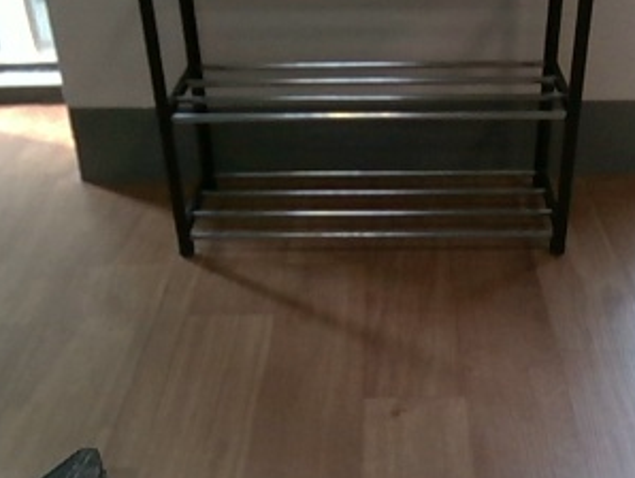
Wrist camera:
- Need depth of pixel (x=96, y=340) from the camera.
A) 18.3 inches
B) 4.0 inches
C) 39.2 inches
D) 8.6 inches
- C
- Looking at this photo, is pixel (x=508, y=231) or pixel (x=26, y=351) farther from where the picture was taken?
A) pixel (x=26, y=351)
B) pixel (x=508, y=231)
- B
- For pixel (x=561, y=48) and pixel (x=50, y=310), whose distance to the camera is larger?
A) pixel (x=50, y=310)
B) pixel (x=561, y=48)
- B
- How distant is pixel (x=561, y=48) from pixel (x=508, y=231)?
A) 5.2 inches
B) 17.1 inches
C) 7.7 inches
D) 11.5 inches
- D
